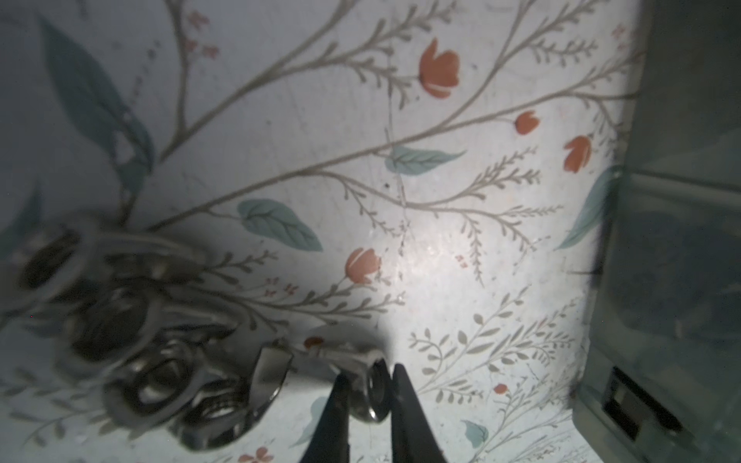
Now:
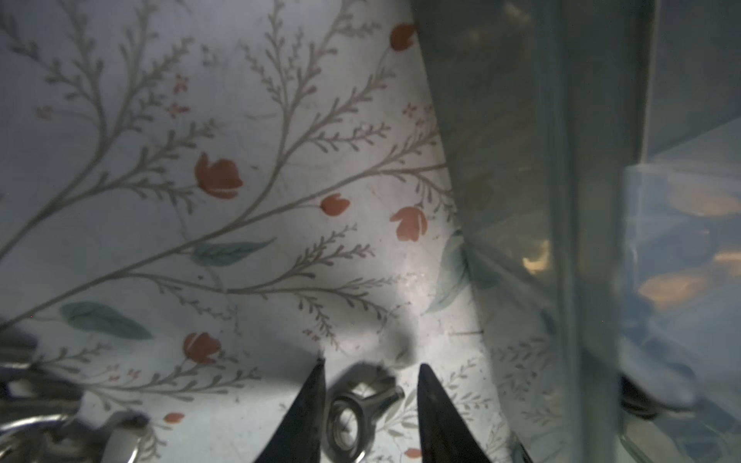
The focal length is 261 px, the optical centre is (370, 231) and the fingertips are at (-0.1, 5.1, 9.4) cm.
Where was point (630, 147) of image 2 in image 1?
out of view
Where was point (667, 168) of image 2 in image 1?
out of view
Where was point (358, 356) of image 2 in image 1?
[491, 288]
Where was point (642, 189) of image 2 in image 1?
out of view
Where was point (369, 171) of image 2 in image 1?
[565, 91]
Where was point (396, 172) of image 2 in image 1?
[586, 96]
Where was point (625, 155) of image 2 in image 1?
out of view
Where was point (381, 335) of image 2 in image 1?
[516, 268]
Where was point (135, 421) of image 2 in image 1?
[277, 343]
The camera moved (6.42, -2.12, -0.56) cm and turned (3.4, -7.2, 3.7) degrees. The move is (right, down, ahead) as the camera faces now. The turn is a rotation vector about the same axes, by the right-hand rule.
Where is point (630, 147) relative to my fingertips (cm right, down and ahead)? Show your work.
In image 1: out of view, so can't triangulate
Depth by eye ~ 7.9 cm
Right of the camera = (x - centre x) * depth / focal length = (630 - 370) * 7.9 / 261 = 7.9 cm
Down from the camera = (y - centre y) * depth / focal length = (147 - 231) * 7.9 / 261 = -2.5 cm
Offset = (right, down, depth) - fingertips = (7.9, -2.5, 7.9) - (-0.1, 5.1, 9.4) = (8.0, -7.6, -1.5) cm
Is that point where the fingertips would close? no
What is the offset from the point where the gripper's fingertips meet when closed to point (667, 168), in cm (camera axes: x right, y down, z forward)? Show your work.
In image 1: out of view, so can't triangulate
Depth by eye ~ 7.5 cm
Right of the camera = (x - centre x) * depth / focal length = (667 - 370) * 7.5 / 261 = 8.5 cm
Down from the camera = (y - centre y) * depth / focal length = (168 - 231) * 7.5 / 261 = -1.8 cm
Offset = (right, down, depth) - fingertips = (8.5, -1.8, 7.5) - (-0.1, 5.1, 9.4) = (8.6, -6.9, -1.9) cm
Is that point where the fingertips would close? no
